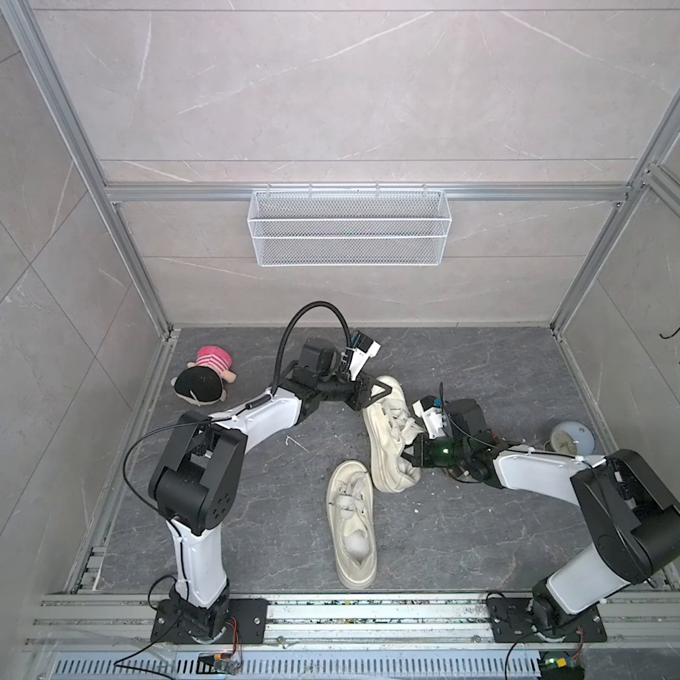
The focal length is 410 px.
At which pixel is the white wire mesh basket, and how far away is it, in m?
(280, 235), 0.956 m
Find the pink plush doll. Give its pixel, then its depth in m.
(205, 378), 1.001 m
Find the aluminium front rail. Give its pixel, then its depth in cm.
(76, 635), 74.4 cm
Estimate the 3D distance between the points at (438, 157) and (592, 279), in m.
0.561
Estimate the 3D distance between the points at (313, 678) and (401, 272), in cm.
92.8
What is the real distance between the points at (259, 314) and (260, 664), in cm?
86.3
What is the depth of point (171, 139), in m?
0.863
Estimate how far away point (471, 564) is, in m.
0.822
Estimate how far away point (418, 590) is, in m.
0.789
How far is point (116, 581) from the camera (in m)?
0.799
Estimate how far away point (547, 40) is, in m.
0.736
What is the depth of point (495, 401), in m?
1.070
